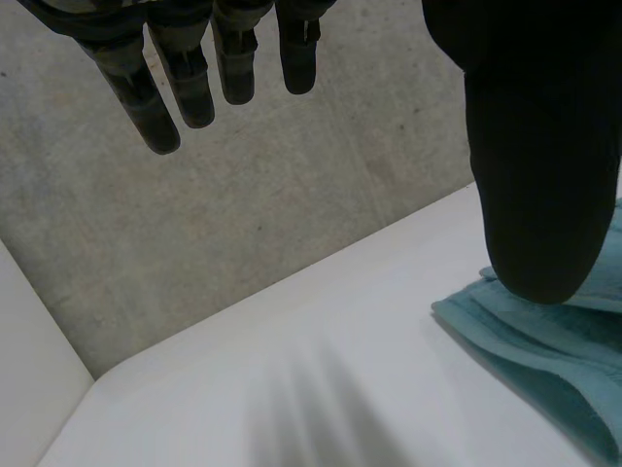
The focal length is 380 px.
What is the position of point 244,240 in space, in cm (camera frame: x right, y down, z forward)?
(-11.6, 0.7, 65.8)

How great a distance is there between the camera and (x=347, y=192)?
26.88 inches

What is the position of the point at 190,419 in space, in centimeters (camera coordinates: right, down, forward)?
(-12.1, 18.2, 37.7)

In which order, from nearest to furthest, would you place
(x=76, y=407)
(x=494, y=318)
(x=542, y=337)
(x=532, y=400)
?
(x=532, y=400), (x=542, y=337), (x=494, y=318), (x=76, y=407)

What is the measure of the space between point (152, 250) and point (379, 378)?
18.25 inches

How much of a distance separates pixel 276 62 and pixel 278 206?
0.237 metres

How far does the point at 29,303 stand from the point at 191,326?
0.239 metres

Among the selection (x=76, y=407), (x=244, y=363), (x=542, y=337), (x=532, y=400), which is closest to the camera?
(x=532, y=400)

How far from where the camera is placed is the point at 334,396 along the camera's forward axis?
31.1 cm

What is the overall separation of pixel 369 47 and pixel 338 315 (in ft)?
1.549

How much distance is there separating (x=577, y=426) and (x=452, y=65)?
651 millimetres

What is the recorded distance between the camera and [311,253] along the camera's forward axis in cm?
68.5

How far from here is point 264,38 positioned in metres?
0.618

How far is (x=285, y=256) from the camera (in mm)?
676

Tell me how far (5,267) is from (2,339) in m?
0.121

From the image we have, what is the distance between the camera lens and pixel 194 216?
0.635 meters

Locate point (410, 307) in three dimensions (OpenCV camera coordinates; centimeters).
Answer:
(10.1, 7.3, 38.9)

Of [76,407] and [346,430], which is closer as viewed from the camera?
[346,430]

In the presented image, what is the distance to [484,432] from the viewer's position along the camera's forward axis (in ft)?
0.718

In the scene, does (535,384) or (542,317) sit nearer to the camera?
(535,384)

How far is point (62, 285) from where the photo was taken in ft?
1.997

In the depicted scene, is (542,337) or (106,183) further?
(106,183)

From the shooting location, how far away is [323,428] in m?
0.281
